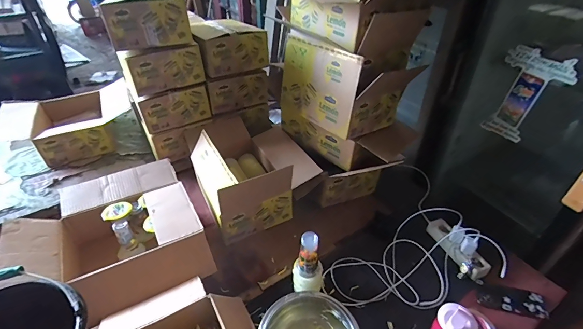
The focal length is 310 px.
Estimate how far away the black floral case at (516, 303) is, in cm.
85.5
